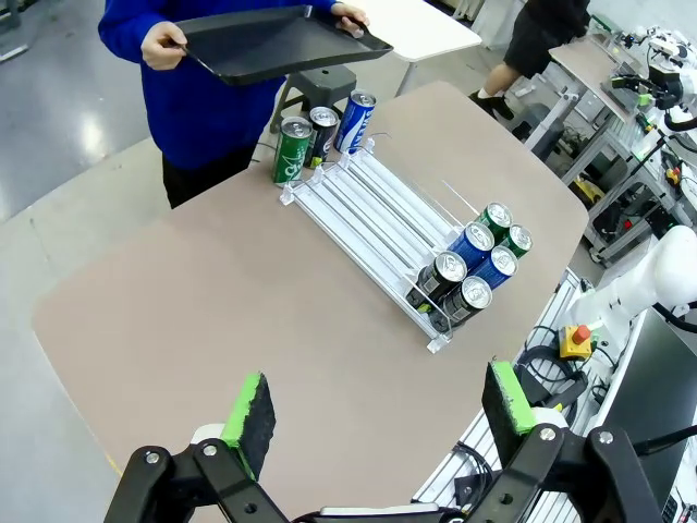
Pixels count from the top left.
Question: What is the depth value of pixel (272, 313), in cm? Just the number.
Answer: 58.7

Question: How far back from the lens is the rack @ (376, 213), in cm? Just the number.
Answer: 72.9

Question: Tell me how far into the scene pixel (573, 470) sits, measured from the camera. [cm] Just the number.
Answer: 8.5

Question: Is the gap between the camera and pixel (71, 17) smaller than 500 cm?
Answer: Yes

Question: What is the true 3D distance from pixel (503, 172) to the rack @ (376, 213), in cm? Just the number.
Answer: 41.7

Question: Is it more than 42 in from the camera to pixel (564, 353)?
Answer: No

